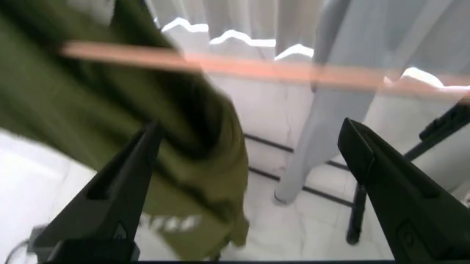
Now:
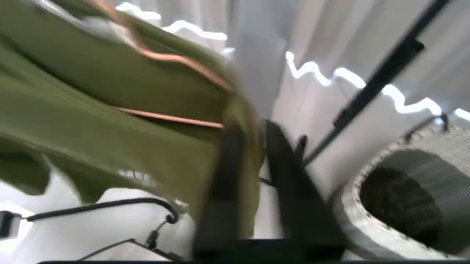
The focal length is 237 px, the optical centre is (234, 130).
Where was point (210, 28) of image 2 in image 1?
[259, 36]
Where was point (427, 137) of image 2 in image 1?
out of view
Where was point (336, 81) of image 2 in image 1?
[404, 82]
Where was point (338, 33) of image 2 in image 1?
[408, 29]
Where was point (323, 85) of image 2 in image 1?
[388, 88]
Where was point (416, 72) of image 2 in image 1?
out of view
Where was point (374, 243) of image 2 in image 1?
out of view
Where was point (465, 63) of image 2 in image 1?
out of view
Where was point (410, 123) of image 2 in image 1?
out of view
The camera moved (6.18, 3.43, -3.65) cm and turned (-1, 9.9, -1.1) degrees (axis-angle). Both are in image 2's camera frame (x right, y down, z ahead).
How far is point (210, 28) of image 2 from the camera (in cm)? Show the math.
In image 1: (259, 36)
Lens distortion: small
With the camera's turn undone = (259, 36) rotated by (1, -9.9, 1.1) degrees = (220, 32)
Parallax in x = 220 - 210 = 10 px
Pixels from centre = 220 - 234 = -14 px
Depth = (focal length * move right - pixels from centre * move ahead) / parallax = (237 * 6.18 - (-14) * (-3.65)) / 10 = (1464.66 - 51.1) / 10 = 1413.56 / 10 = 141.4 cm
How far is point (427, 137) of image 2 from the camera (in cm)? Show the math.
In image 1: out of view, so can't triangulate
Estimated depth ~ 68.6 cm
